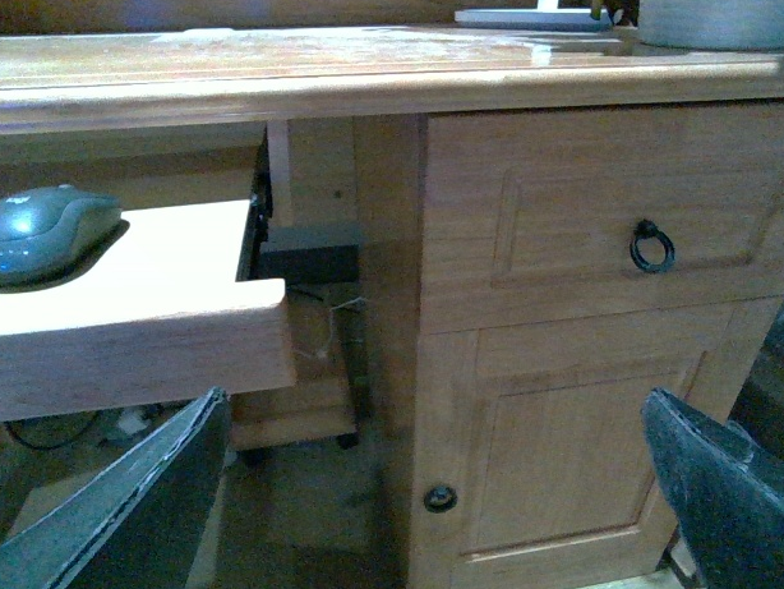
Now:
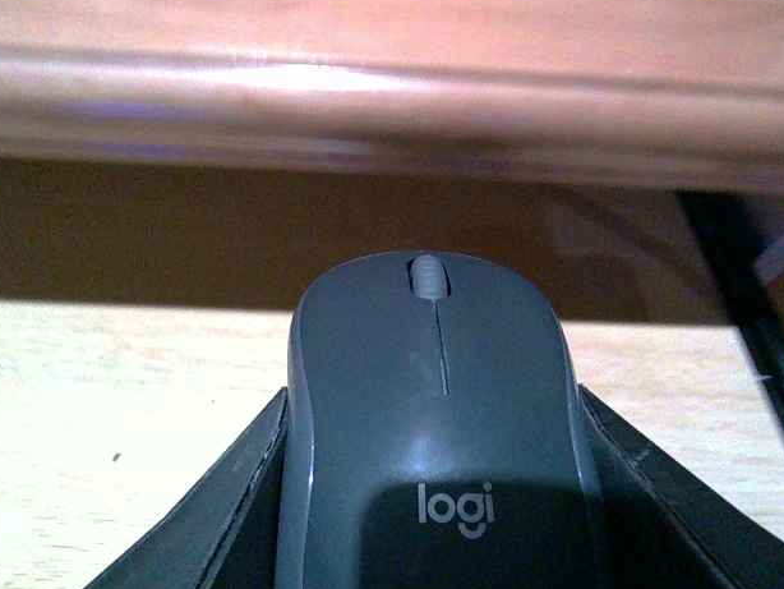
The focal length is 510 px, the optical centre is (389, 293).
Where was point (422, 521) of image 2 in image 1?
out of view
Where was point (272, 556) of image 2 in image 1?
on the gripper
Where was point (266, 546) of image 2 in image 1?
on the gripper
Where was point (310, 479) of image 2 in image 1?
out of view
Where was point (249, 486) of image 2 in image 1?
on the gripper
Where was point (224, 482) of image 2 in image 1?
on the gripper
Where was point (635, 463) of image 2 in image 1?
on the gripper
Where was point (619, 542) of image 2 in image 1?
on the gripper
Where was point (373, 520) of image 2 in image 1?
out of view
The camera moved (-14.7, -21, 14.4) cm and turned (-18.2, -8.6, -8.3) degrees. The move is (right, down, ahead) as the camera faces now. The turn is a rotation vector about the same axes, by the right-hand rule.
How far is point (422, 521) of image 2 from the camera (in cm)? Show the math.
In image 1: out of view, so can't triangulate
Depth: about 7.2 cm
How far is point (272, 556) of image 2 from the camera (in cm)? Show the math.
In image 1: it moves with the camera, so can't triangulate
Depth: about 8.0 cm
